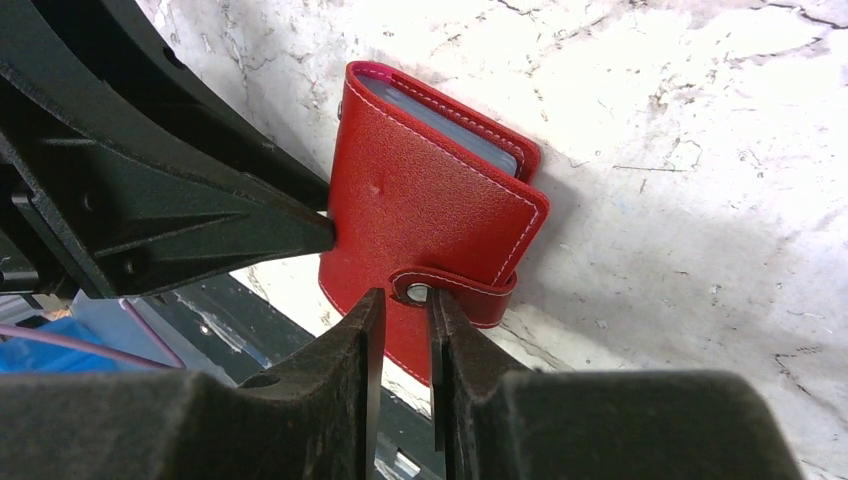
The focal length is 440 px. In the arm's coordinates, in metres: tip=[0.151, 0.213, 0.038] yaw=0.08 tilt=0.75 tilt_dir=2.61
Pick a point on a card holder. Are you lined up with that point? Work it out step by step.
Card holder: at (437, 217)
Going straight down, the gripper lands at: (415, 290)
Gap right in the picture ≈ 0.006 m
Gap up in the picture ≈ 0.029 m
Picture right, in the arm's axes = (cos(yaw), sin(yaw)) = (cos(0.08), sin(0.08)) = (0.997, 0.080)
Picture up, in the arm's axes = (-sin(yaw), cos(yaw)) = (-0.080, 0.997)
Move = gap right × picture right + gap up × picture up = 0.006 × (0.997, 0.080) + 0.029 × (-0.080, 0.997) = (0.004, 0.029) m
Target = tip + move = (0.151, 0.213) + (0.004, 0.029) = (0.155, 0.242) m
Length of the move = √(0.004² + 0.029²) = 0.029 m
Lined up (within 0.02 m)? 0.029 ≥ 0.02, so no
